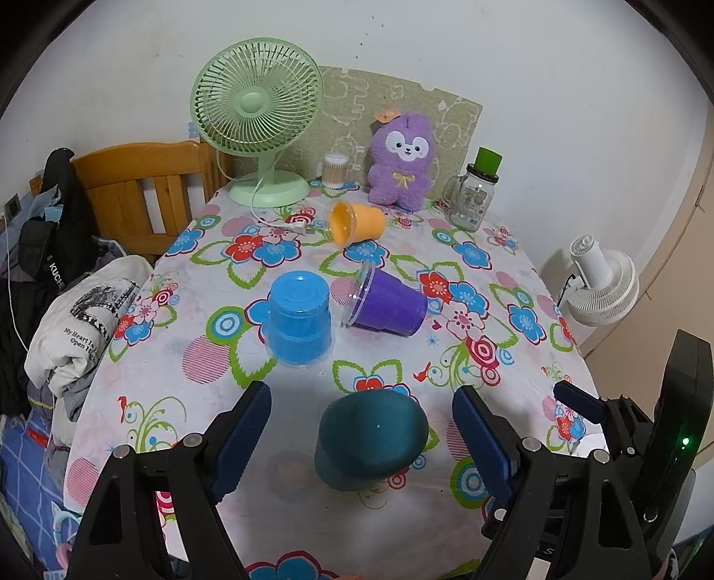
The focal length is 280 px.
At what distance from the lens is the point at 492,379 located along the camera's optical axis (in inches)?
12.04

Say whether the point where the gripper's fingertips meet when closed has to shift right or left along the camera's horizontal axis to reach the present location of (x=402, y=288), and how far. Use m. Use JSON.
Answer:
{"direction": "right", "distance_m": 0.048}

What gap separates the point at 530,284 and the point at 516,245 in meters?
0.158

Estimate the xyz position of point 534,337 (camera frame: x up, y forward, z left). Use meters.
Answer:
(-0.042, 0.372, -0.279)

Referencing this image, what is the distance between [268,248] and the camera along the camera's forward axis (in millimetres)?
403

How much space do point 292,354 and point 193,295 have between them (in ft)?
0.570

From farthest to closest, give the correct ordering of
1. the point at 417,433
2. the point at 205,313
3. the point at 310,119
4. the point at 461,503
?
the point at 310,119
the point at 205,313
the point at 461,503
the point at 417,433

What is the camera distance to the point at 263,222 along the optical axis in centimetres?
44.7

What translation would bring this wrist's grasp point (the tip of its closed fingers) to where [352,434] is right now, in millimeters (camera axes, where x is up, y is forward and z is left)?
(-30, 4, 3)

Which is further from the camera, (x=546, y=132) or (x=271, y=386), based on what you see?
(x=546, y=132)

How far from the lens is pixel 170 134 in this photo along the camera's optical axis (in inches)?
18.24

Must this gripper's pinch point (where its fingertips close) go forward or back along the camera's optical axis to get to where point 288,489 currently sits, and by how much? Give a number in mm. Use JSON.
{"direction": "forward", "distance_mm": 64}

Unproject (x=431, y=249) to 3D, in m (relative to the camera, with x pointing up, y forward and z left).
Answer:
(0.112, 0.477, -0.130)

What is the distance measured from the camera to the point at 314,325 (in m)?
0.245

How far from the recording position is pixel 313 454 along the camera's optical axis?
0.220 m

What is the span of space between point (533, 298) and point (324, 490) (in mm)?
470

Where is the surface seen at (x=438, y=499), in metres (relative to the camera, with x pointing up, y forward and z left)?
(-0.175, 0.205, -0.074)

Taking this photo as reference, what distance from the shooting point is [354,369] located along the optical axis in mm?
289

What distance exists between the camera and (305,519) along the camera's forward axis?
17.8 centimetres

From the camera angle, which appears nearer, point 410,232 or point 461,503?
point 461,503

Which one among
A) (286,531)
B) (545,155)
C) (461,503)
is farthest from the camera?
(545,155)

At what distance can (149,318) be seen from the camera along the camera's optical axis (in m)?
0.274

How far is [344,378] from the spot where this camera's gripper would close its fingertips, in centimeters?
15.4

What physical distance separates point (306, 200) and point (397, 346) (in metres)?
0.375

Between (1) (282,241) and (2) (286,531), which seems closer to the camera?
(2) (286,531)

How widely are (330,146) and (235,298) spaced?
44.4 centimetres

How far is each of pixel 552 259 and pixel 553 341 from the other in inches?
23.66
